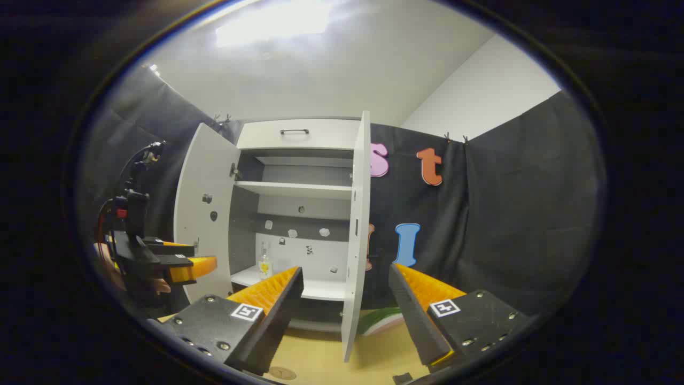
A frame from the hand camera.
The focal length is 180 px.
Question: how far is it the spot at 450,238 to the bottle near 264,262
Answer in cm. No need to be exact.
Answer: 106 centimeters.

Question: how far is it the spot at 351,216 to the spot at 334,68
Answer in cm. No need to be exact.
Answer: 203 centimeters.

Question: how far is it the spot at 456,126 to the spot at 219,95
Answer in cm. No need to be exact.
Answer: 311 centimeters.

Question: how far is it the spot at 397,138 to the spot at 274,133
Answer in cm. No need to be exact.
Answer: 77 centimeters.

